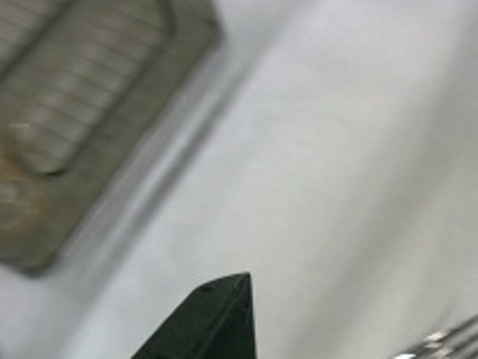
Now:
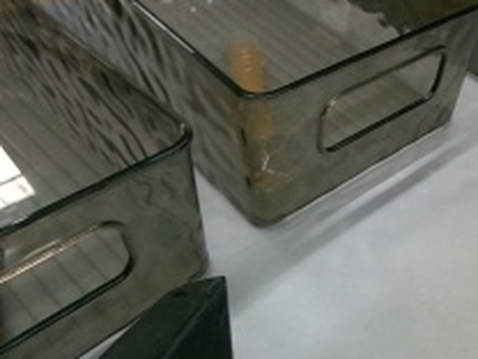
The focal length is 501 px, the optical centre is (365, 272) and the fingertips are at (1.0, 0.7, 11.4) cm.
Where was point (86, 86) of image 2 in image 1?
out of view
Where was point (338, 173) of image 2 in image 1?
[98, 178]
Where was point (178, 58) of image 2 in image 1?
out of view
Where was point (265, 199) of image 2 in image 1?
[24, 243]
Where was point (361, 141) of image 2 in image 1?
[108, 129]
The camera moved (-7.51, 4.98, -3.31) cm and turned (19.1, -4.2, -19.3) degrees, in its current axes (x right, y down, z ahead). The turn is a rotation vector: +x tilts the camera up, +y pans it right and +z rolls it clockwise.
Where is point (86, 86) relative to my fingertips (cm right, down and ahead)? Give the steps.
In image 1: out of view, so can't triangulate
Estimated depth ≈ 20.8 cm
Right of the camera = (x - centre x) * depth / focal length = (86 - 365) * 20.8 / 501 = -11.6 cm
Down from the camera = (y - centre y) * depth / focal length = (86 - 272) * 20.8 / 501 = -7.7 cm
From the fingertips = (right, down, depth) - fingertips = (-11.6, -7.7, 20.8) - (1.0, 0.7, 11.4) = (-12.6, -8.4, 9.4) cm
Between the fingers? no
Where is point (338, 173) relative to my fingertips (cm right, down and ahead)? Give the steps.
In image 1: (98, 178)
Lens distortion: small
Corrected for the turn = (98, 178) rotated by (-19.1, 4.2, 19.3) degrees = (166, 272)
Disparity in x = 166 - 338 = -172 px
Pixels from centre = 166 - 365 = -199 px
Depth = (focal length * move right - pixels from centre * move ahead) / disparity = (501 * (-7.51) - (-199) * (-3.31)) / (-172) = (-3762.51 - 658.69) / (-172) = -4421.2 / (-172) = 25.7 cm
Right of the camera = (x - centre x) * depth / focal length = (338 - 365) * 25.7 / 501 = -1.4 cm
Down from the camera = (y - centre y) * depth / focal length = (173 - 272) * 25.7 / 501 = -5.1 cm
From the fingertips = (right, down, depth) - fingertips = (-1.4, -5.1, 25.7) - (1.0, 0.7, 11.4) = (-2.4, -5.8, 14.3) cm
Between the fingers? no
